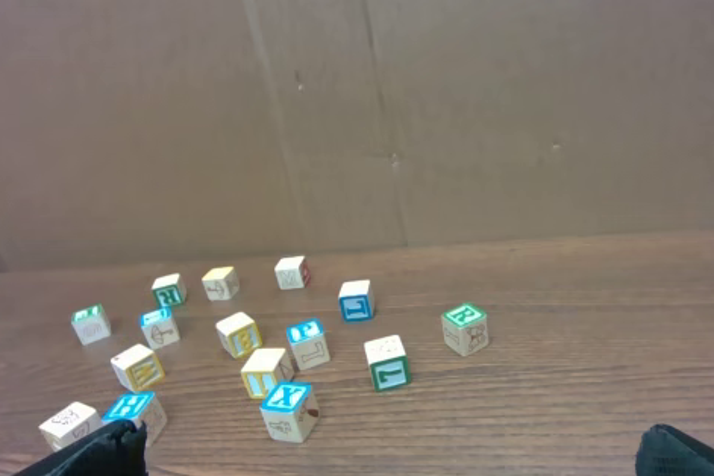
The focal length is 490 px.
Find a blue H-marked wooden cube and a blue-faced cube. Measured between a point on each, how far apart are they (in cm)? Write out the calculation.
Blue H-marked wooden cube: at (355, 297), depth ≈ 48.8 cm
Blue-faced cube: at (291, 411), depth ≈ 34.6 cm
Gap in the image plane ≈ 7.8 cm
Depth gap = 48.8 - 34.6 = 14.2 cm
Total distance = sqrt(gap in the image plane^2 + depth gap^2) = sqrt(7.8^2 + 14.2^2) = 16.2 cm
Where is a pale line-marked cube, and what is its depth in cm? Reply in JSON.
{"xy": [72, 423], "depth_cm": 37.4}
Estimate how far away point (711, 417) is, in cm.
31.7
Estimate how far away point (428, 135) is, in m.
0.584
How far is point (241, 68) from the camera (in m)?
0.603
